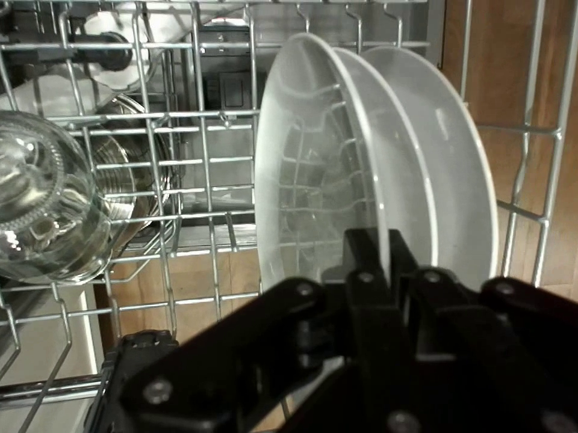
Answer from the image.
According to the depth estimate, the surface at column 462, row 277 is 22.4 centimetres from the camera.
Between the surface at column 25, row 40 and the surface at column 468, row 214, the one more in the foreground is the surface at column 468, row 214.
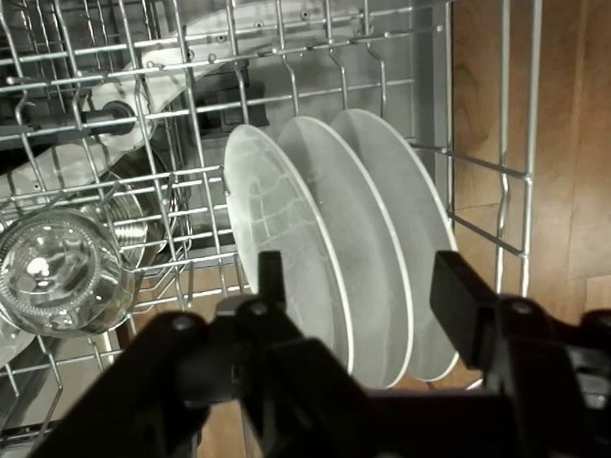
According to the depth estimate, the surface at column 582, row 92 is 110.0 centimetres from the camera.
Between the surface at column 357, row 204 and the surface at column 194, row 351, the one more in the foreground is the surface at column 194, row 351.
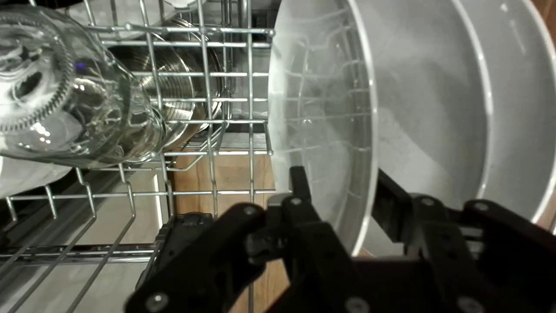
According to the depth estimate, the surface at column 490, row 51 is 15.1 centimetres from the camera.
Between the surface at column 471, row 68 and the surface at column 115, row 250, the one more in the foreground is the surface at column 471, row 68.
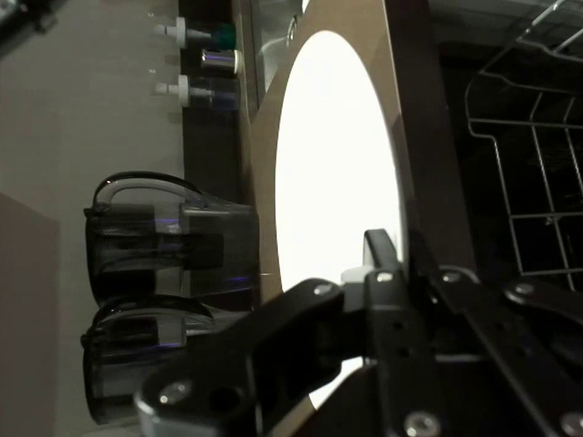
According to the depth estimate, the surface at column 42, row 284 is 81.5 centimetres from the camera.
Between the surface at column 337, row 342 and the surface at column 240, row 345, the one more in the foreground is the surface at column 240, row 345.
